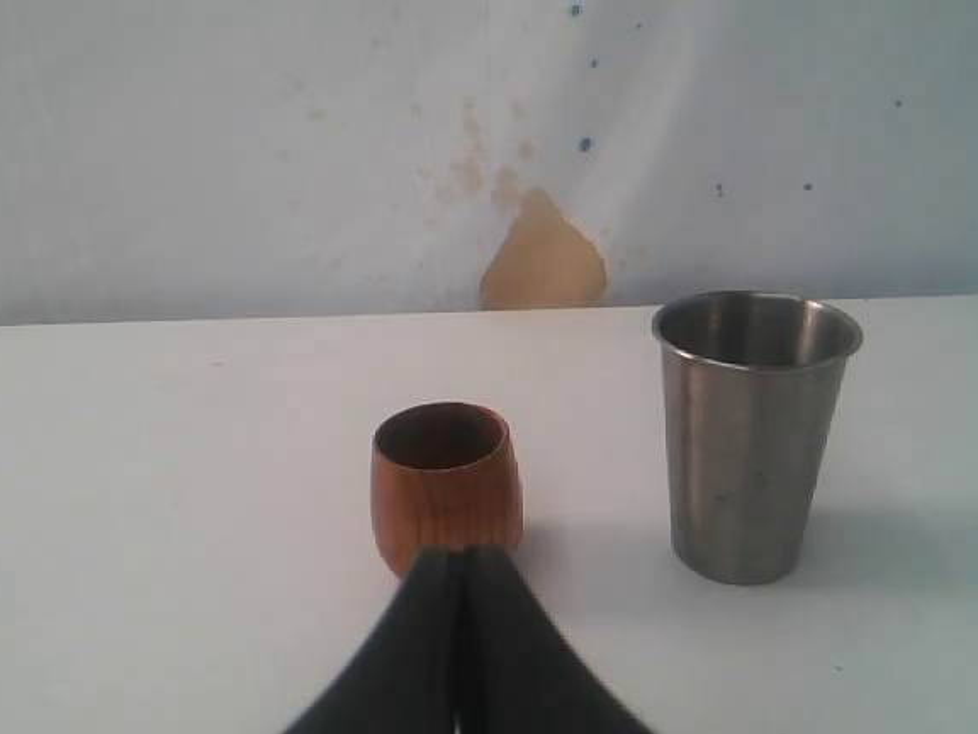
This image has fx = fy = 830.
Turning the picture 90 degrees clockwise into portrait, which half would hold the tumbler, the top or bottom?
bottom
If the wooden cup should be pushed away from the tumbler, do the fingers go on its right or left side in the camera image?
right
